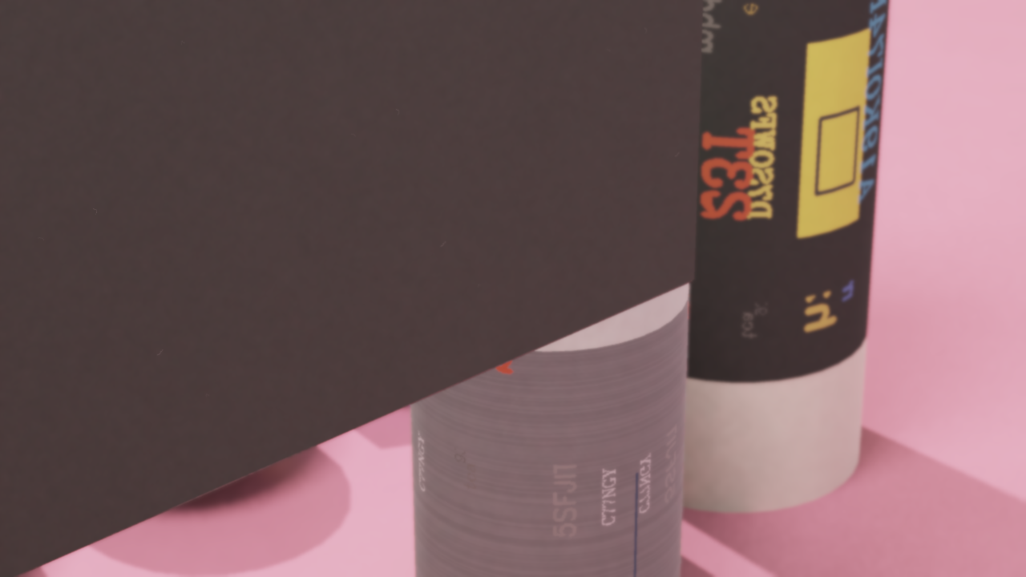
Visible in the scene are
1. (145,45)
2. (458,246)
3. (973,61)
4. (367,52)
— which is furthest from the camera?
(973,61)

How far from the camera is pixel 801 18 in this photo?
1.855 ft

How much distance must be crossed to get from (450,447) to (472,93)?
122 mm

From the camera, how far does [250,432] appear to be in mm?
363

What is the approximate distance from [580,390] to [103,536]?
0.14 metres

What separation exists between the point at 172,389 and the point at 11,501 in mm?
30

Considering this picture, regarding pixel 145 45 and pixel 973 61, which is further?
pixel 973 61

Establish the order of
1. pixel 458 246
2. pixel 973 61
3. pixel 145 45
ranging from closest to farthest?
1. pixel 145 45
2. pixel 458 246
3. pixel 973 61

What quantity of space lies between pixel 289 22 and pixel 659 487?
17.7 centimetres

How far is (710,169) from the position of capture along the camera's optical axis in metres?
0.58

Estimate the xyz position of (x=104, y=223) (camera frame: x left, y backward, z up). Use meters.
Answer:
(0.059, -0.330, 0.009)

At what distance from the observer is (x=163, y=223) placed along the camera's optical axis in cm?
33.7

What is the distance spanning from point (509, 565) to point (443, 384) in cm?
10.0

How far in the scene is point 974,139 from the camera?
2.873ft

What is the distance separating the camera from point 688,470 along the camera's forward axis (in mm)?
622

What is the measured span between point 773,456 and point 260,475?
0.14 metres

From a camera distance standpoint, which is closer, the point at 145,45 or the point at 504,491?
the point at 145,45

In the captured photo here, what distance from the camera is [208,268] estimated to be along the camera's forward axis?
346mm

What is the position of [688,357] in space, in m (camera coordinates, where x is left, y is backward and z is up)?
(-0.047, -0.607, -0.018)

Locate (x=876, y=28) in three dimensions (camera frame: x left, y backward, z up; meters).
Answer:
(-0.093, -0.583, 0.067)

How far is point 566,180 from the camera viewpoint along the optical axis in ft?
1.30

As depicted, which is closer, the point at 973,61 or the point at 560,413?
the point at 560,413

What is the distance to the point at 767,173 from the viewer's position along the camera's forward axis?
582 mm
